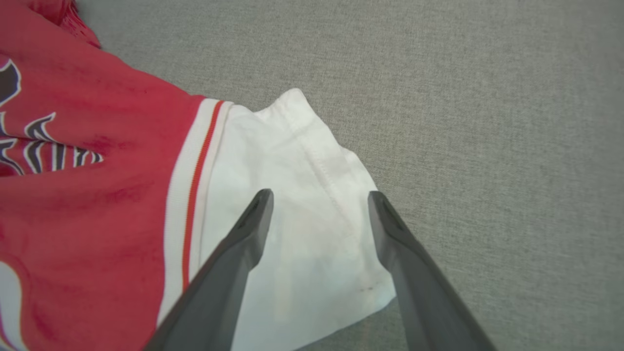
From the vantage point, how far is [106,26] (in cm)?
19.9

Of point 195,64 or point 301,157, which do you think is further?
point 195,64

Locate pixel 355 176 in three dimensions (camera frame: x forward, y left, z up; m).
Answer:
(0.126, -0.023, -0.001)

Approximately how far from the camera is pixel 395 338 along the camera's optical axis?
11.2cm

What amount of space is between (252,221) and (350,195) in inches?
2.17

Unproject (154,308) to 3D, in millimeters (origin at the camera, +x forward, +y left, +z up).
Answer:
(113, 75, -65)

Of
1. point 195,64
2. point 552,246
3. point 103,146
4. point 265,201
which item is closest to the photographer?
point 265,201

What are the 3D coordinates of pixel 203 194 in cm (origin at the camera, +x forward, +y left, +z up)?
(12.6, 5.6, -1.1)

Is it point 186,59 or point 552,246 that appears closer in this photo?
point 552,246

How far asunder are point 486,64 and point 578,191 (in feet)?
0.303

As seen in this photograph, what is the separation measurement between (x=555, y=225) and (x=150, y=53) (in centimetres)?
28.4

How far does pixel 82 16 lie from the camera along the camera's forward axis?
207mm

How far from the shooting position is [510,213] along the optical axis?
0.124m

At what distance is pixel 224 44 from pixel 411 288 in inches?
7.59

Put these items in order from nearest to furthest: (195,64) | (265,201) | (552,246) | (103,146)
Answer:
(265,201)
(552,246)
(103,146)
(195,64)

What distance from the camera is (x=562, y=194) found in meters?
0.125

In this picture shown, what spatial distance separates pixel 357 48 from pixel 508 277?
16.1cm

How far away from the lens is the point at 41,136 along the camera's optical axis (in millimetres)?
144

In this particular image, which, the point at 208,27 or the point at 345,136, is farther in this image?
the point at 208,27

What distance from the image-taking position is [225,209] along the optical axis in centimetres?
12.4

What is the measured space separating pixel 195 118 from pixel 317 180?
0.263ft

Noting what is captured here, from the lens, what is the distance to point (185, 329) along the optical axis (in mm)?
52

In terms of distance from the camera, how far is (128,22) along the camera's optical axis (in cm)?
19.7
